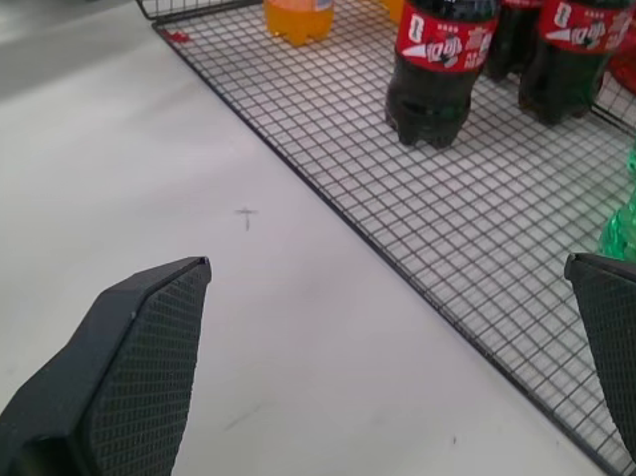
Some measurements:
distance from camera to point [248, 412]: 240 millimeters
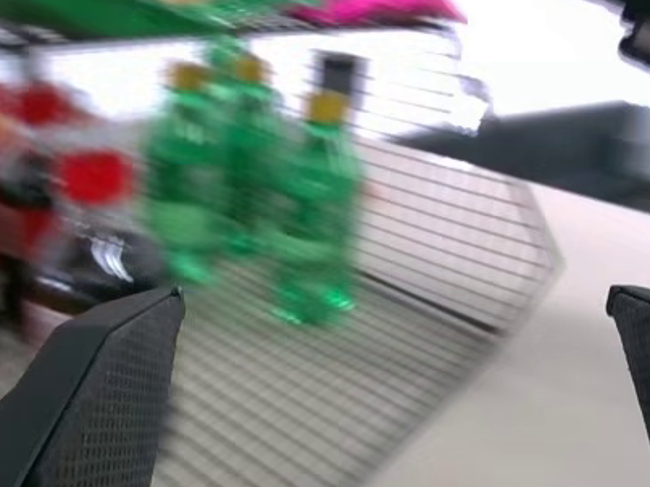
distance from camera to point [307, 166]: 402 millimeters
